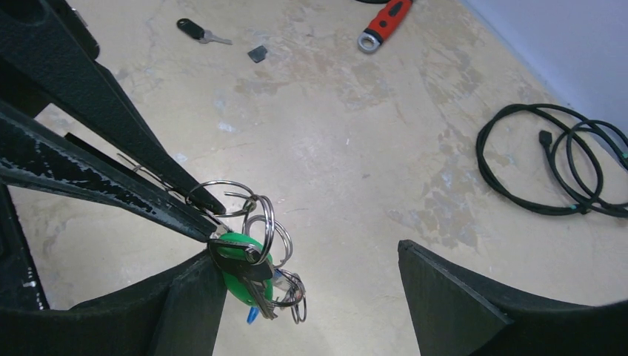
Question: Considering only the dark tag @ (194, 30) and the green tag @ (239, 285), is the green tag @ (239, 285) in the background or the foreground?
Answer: the foreground

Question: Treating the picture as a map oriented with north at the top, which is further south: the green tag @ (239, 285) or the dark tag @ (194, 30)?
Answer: the green tag

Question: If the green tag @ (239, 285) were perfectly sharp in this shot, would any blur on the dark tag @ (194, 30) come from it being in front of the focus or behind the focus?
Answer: behind the focus

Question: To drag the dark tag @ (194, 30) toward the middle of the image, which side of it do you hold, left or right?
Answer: right

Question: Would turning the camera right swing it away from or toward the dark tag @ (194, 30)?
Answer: away from

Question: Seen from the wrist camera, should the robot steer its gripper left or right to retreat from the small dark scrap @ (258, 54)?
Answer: right

